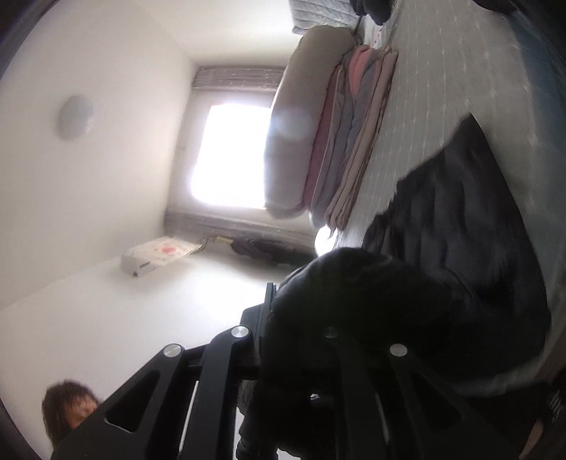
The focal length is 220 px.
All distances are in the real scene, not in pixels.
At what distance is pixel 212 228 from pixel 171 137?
1.380 m

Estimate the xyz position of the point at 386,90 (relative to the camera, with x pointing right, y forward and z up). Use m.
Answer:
(0.367, 0.551, 0.488)

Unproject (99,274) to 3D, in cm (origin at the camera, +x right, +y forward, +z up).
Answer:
(-165.3, 147.7, -36.6)

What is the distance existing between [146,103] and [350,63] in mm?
2281

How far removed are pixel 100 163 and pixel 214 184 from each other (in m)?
1.544

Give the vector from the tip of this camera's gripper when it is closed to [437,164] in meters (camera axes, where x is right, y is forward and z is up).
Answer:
(0.220, 0.103, 0.135)

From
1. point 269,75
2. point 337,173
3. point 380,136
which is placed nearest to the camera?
point 380,136

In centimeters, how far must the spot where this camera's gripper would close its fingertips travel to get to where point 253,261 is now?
268.7

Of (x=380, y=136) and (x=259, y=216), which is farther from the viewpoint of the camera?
(x=259, y=216)

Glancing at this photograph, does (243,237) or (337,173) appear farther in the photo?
(243,237)

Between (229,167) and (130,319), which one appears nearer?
(130,319)

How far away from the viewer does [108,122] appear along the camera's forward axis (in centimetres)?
133.0

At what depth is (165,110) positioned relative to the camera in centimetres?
213.5

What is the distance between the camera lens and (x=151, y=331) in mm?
1135

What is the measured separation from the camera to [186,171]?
109.29 inches

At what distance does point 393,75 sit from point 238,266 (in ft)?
7.926

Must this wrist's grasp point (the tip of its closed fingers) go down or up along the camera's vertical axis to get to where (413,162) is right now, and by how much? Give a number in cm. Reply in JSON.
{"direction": "up", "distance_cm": 19.0}

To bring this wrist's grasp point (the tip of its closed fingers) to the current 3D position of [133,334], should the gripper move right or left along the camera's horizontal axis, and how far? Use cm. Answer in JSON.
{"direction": "left", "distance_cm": 90.6}

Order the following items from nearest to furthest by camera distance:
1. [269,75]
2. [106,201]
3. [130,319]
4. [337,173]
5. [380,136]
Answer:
[380,136] < [337,173] < [130,319] < [106,201] < [269,75]

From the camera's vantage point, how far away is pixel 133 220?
83.33 inches

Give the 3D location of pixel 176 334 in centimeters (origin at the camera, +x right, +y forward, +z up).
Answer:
(-66.2, 120.2, -64.8)

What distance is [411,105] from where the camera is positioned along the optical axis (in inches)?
15.29

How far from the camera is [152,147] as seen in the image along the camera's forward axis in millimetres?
2146

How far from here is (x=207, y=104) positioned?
2593mm

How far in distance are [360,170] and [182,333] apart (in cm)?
138.2

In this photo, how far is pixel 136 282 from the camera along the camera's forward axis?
1.601m

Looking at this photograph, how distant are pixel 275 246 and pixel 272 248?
0.040m
